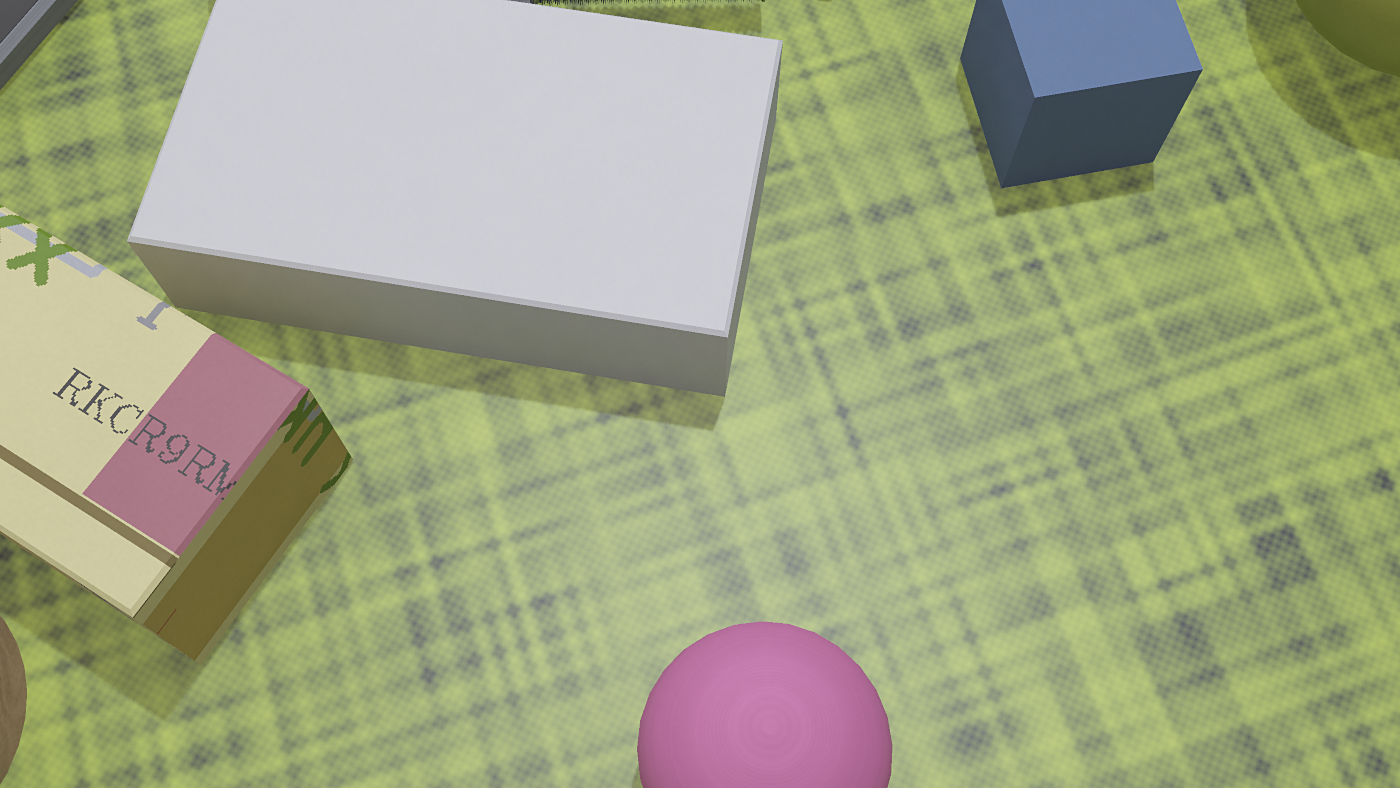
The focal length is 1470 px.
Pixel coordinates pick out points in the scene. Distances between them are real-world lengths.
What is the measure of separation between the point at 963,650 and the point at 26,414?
166mm

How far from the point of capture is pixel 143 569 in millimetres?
233

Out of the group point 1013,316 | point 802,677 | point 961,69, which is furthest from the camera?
point 961,69

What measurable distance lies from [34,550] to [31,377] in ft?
0.099

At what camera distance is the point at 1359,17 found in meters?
0.284

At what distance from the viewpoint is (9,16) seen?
0.308m

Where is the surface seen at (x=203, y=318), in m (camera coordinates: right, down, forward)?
(-0.098, -0.015, 0.290)

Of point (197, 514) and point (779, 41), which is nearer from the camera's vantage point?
point (197, 514)

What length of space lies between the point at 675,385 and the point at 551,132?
0.053 metres

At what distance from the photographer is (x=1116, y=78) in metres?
0.273

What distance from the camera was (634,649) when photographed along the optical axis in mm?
265

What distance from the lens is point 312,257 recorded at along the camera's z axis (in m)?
0.263

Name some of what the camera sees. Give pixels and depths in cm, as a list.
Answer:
- ball [764,715]: 21.9 cm
- cube [1076,83]: 27.3 cm

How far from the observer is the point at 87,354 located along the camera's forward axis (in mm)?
248

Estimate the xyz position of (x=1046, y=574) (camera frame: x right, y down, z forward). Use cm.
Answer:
(6.4, 3.3, 27.0)

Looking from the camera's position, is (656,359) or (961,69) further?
(961,69)

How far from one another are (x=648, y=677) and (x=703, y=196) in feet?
0.286

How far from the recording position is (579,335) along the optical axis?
268 millimetres
